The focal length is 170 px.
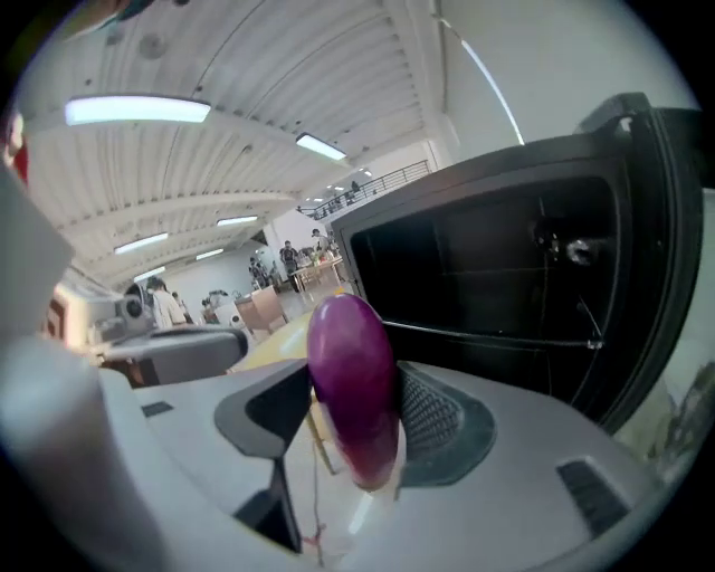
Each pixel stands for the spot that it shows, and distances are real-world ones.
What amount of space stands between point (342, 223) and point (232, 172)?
3375mm

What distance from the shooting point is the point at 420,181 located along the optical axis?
0.509 feet

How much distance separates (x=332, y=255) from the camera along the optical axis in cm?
346.8

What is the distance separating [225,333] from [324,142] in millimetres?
2908

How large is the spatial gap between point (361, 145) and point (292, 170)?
1.546 m

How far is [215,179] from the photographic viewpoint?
211.7 cm

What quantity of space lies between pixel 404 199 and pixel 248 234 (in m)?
6.284

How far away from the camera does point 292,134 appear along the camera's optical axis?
1.936 meters

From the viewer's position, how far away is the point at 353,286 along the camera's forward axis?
30.6cm

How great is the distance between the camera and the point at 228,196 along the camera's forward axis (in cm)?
275.8

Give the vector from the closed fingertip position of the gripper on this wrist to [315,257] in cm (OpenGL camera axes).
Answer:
(-86.7, 55.7, -350.0)

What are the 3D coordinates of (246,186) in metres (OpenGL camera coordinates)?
(-2.265, 1.963, -2.864)

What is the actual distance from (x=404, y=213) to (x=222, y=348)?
0.215 metres

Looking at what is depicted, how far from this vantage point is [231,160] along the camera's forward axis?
6.280ft

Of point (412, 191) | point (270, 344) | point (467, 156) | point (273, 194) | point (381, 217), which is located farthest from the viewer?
point (273, 194)

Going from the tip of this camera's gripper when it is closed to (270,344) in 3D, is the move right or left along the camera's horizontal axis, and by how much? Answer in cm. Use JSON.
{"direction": "left", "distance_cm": 37.8}

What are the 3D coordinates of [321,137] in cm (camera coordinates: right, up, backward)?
(-58.0, 241.3, -231.5)

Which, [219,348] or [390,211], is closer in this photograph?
[219,348]

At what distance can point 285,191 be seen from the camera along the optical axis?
401.5 centimetres

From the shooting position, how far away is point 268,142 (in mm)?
1948

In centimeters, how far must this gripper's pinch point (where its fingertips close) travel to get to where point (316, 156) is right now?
388.5

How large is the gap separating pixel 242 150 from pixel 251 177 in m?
0.891

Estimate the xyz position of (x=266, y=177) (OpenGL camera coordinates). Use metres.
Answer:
(-1.833, 2.132, -2.911)

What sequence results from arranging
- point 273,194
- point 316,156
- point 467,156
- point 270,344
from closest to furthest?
point 270,344
point 467,156
point 316,156
point 273,194

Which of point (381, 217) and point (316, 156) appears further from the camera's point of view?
point (316, 156)

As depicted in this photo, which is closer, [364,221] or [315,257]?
[364,221]
